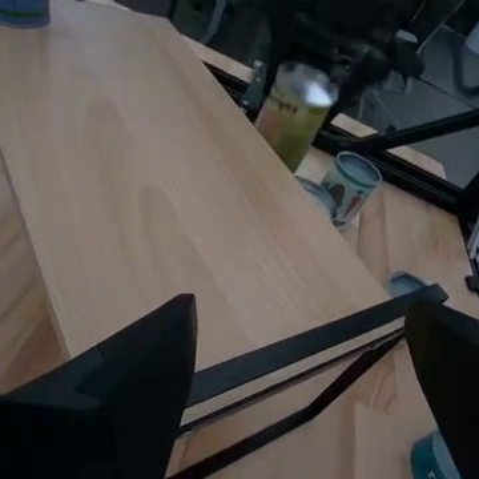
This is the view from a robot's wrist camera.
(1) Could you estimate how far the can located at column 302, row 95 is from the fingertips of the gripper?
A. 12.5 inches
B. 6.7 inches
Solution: A. 12.5 inches
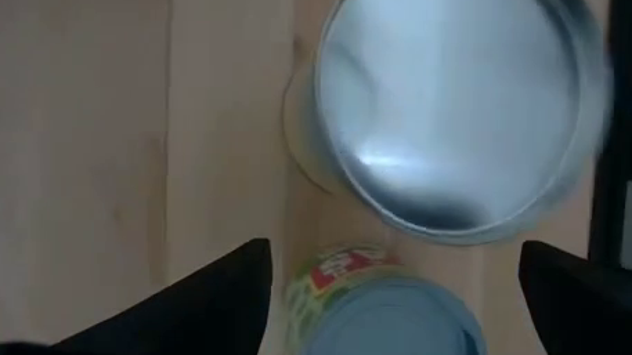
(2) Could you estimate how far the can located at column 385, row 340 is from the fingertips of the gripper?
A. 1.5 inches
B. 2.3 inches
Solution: A. 1.5 inches
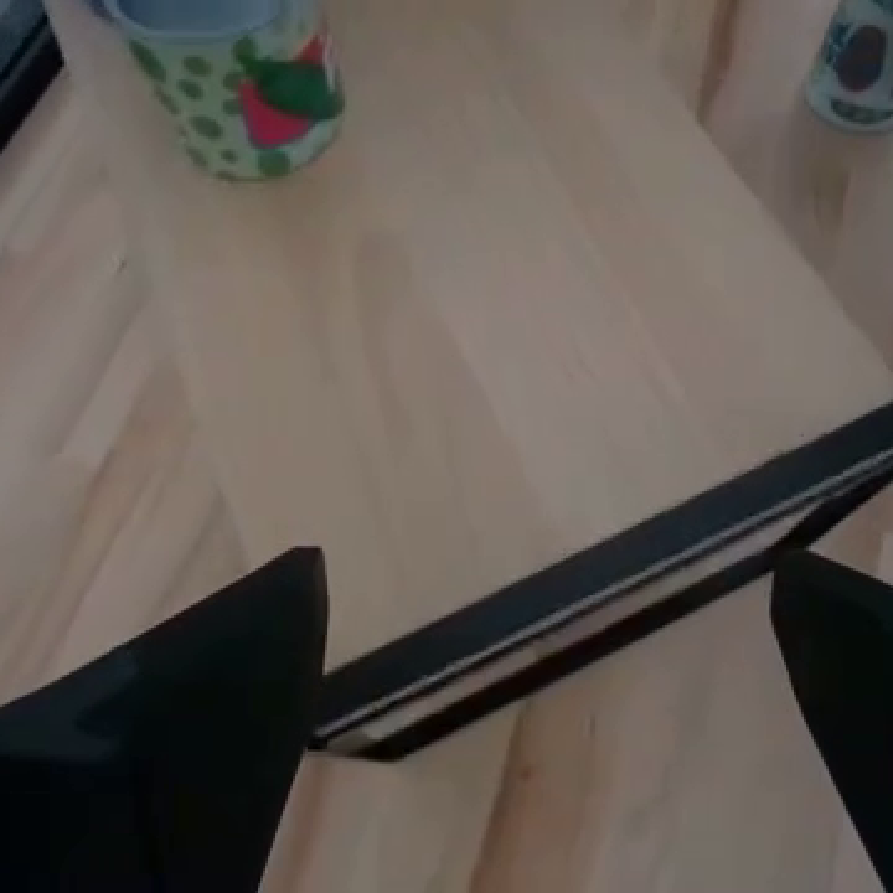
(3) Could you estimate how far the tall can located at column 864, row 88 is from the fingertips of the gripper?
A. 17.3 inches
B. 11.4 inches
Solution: A. 17.3 inches
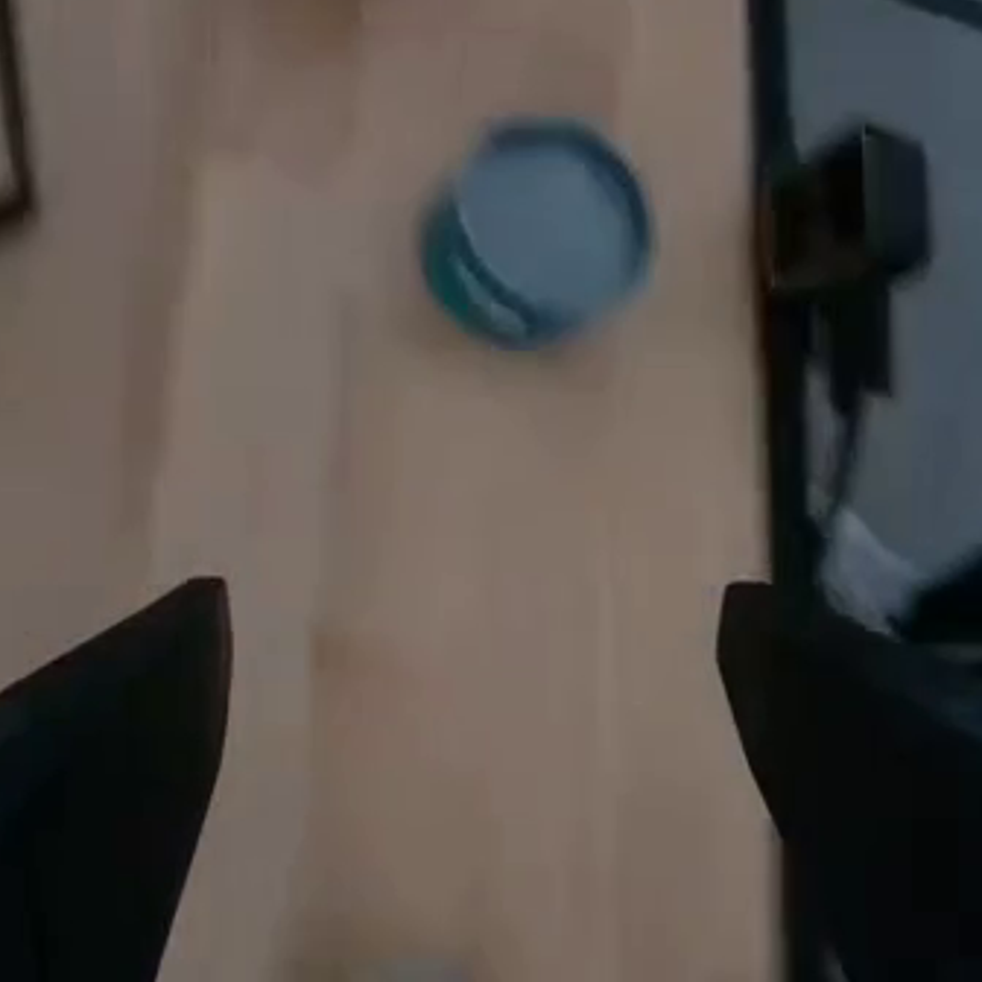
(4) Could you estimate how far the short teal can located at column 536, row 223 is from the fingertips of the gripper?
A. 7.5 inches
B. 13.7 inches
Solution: A. 7.5 inches
